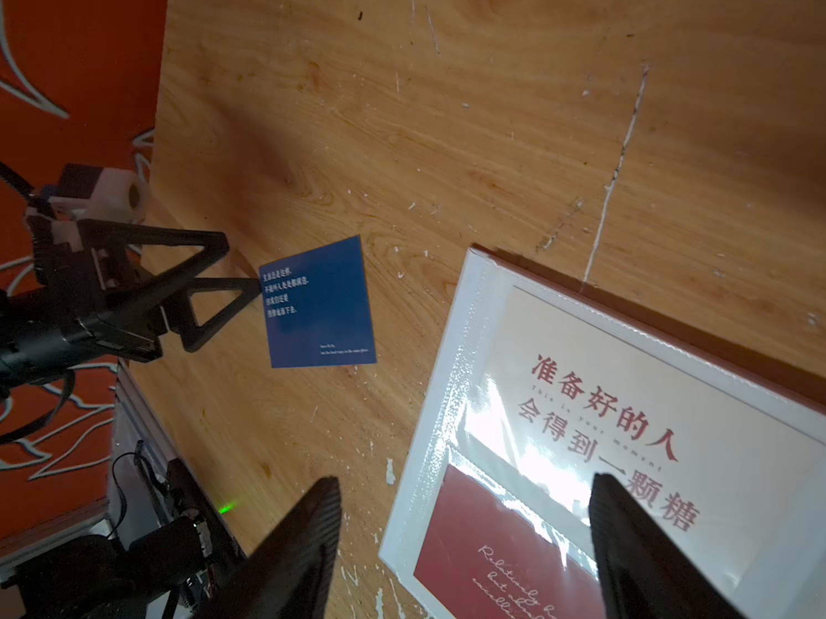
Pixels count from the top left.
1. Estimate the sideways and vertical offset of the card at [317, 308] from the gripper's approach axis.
Left: 13.4 centimeters, down: 7.3 centimeters.
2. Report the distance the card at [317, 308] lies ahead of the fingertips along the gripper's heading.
22.0 centimeters.
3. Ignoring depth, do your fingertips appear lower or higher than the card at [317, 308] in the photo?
Lower.
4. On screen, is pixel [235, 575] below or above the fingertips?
Below.
